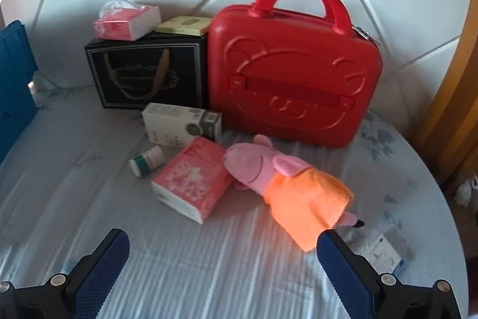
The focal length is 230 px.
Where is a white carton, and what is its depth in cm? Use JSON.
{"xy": [182, 124], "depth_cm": 38.3}
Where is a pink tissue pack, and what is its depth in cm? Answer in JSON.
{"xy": [193, 183], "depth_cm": 31.5}
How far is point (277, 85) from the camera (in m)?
0.34
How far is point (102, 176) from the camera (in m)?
0.38
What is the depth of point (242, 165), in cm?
30.0
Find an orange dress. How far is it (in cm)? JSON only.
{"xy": [287, 185], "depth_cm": 27.5}
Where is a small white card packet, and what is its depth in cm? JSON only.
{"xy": [381, 254], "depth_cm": 27.2}
